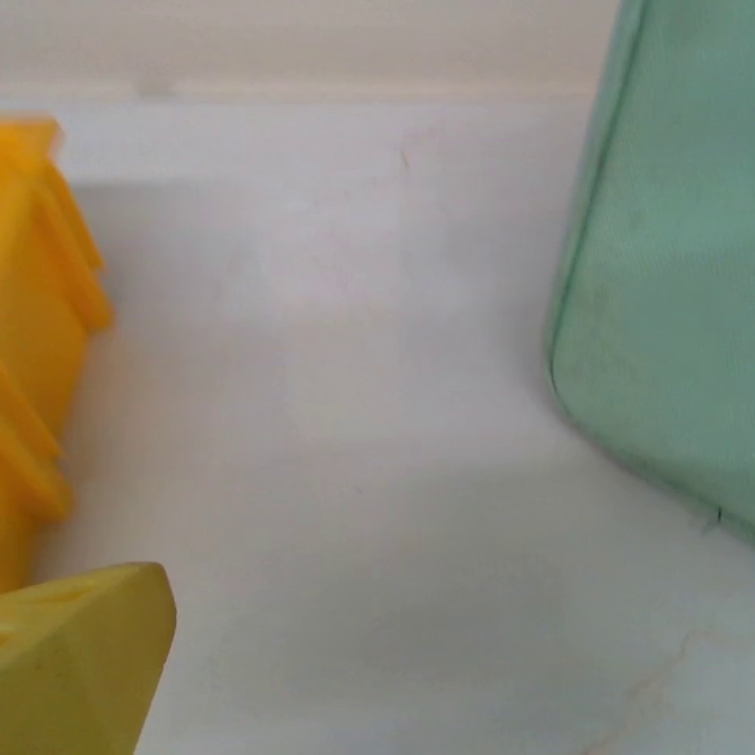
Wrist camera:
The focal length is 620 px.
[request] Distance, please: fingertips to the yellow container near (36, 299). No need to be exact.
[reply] Around 8 in, I'd say.
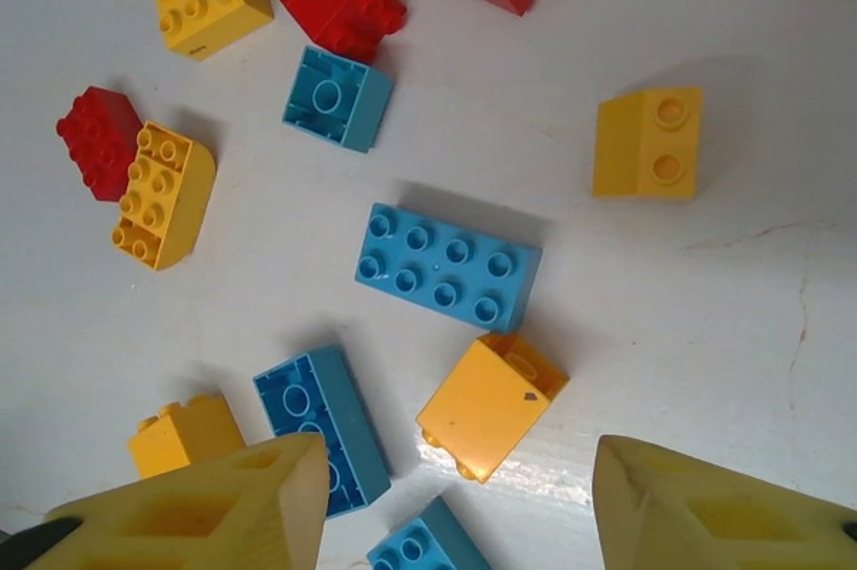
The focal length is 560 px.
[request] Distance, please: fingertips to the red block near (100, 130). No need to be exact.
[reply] Around 10 in, I'd say.
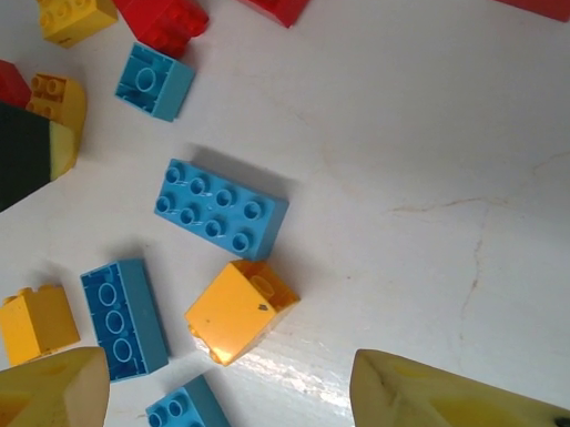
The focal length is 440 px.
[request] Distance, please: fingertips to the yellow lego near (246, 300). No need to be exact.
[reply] Around 4 in, I'd say.
